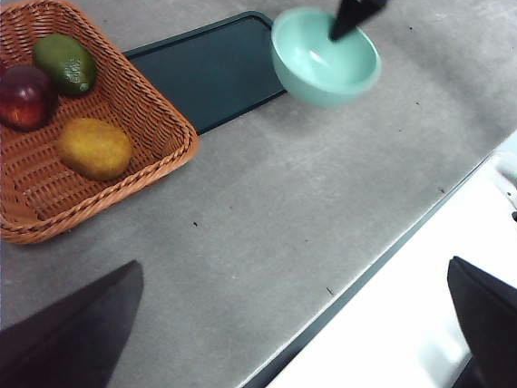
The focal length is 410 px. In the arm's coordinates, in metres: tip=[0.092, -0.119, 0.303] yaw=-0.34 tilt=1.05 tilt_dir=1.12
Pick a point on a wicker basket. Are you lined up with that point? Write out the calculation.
Wicker basket: at (153, 125)
Where the gripper would land if it went straight down: below the image
Offset right in the image ≈ -0.118 m
Offset up in the image ≈ 0.269 m
Image right, in the arm's axes = (cos(yaw), sin(yaw)) = (cos(-0.34), sin(-0.34)) = (0.943, -0.333)
Image up, in the arm's axes = (-sin(yaw), cos(yaw)) = (0.333, 0.943)
Move = offset right × image right + offset up × image up = -0.118 × (0.943, -0.333) + 0.269 × (0.333, 0.943) = (-0.022, 0.293) m
Goal = tip + move = (0.092, -0.119) + (-0.022, 0.293) = (0.070, 0.174) m
Distance to move = √((-0.022)² + 0.293²) = 0.294 m
Lined up (within 0.02 m)? 0.294 ≥ 0.02, so no
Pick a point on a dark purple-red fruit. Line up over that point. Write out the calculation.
Dark purple-red fruit: at (23, 95)
Where the gripper would land if it went straight down: below the image
Offset right in the image ≈ -0.240 m
Offset up in the image ≈ 0.262 m
Image right, in the arm's axes = (cos(yaw), sin(yaw)) = (cos(-0.34), sin(-0.34)) = (0.943, -0.333)
Image up, in the arm's axes = (-sin(yaw), cos(yaw)) = (0.333, 0.943)
Move = offset right × image right + offset up × image up = -0.240 × (0.943, -0.333) + 0.262 × (0.333, 0.943) = (-0.139, 0.327) m
Goal = tip + move = (0.092, -0.119) + (-0.139, 0.327) = (-0.047, 0.208) m
Distance to move = √((-0.139)² + 0.327²) = 0.355 m
Lined up before the move (within 0.02 m)? 0.355 ≥ 0.02, so no
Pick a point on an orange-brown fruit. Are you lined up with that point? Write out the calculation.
Orange-brown fruit: at (92, 147)
Where the gripper would land if it went straight down: below the image
Offset right in the image ≈ -0.163 m
Offset up in the image ≈ 0.215 m
Image right, in the arm's axes = (cos(yaw), sin(yaw)) = (cos(-0.34), sin(-0.34)) = (0.943, -0.333)
Image up, in the arm's axes = (-sin(yaw), cos(yaw)) = (0.333, 0.943)
Move = offset right × image right + offset up × image up = -0.163 × (0.943, -0.333) + 0.215 × (0.333, 0.943) = (-0.082, 0.257) m
Goal = tip + move = (0.092, -0.119) + (-0.082, 0.257) = (0.010, 0.138) m
Distance to move = √((-0.082)² + 0.257²) = 0.270 m
Lined up (within 0.02 m)? 0.270 ≥ 0.02, so no
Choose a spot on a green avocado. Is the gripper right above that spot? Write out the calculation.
Green avocado: at (65, 64)
Where the gripper would land if it went straight down: below the image
Offset right in the image ≈ -0.218 m
Offset up in the image ≈ 0.317 m
Image right, in the arm's axes = (cos(yaw), sin(yaw)) = (cos(-0.34), sin(-0.34)) = (0.943, -0.333)
Image up, in the arm's axes = (-sin(yaw), cos(yaw)) = (0.333, 0.943)
Move = offset right × image right + offset up × image up = -0.218 × (0.943, -0.333) + 0.317 × (0.333, 0.943) = (-0.100, 0.372) m
Goal = tip + move = (0.092, -0.119) + (-0.100, 0.372) = (-0.008, 0.253) m
Distance to move = √((-0.100)² + 0.372²) = 0.385 m
Lined up (within 0.02 m)? 0.385 ≥ 0.02, so no
